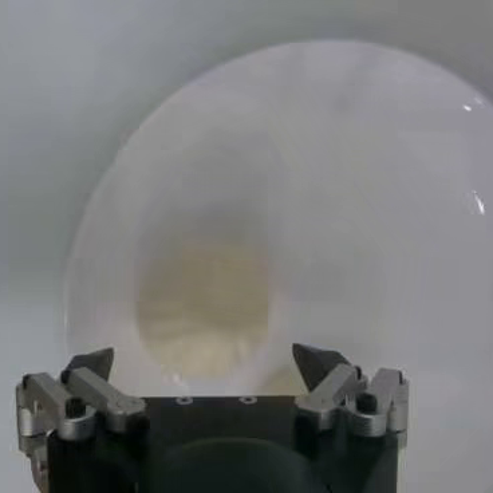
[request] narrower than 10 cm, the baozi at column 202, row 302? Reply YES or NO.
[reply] YES
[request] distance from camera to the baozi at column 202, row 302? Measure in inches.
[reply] 10.7 in
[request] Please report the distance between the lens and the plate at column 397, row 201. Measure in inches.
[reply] 11.0 in
